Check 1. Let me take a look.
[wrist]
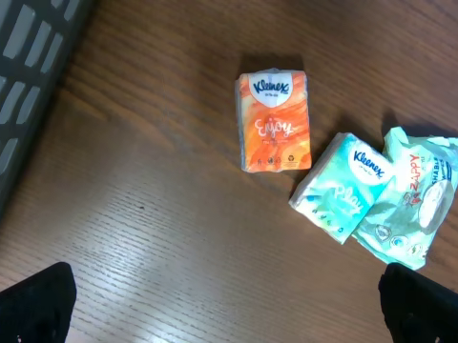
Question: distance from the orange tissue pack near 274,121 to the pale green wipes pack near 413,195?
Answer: 12.7 cm.

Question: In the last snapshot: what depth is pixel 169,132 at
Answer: 25.3 cm.

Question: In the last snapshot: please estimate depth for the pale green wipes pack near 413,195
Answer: 24.6 cm.

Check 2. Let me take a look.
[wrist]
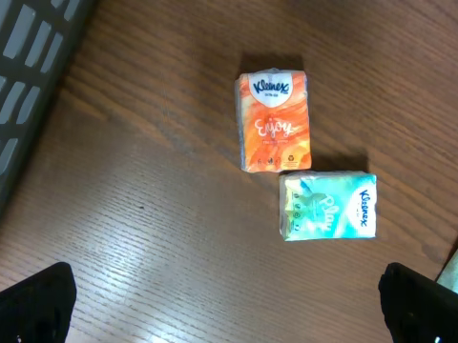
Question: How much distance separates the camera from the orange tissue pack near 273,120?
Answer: 23.2 cm.

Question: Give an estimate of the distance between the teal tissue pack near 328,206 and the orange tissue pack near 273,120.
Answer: 7.9 cm.

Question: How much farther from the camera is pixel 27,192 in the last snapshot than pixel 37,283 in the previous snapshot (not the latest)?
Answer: 16.8 cm.

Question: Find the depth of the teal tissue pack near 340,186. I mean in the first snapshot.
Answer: 24.1 cm.

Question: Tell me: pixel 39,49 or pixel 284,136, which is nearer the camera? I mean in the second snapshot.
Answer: Pixel 39,49.

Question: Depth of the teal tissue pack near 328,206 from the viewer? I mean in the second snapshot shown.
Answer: 23.9 cm.

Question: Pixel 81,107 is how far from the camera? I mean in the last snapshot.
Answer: 24.5 cm.

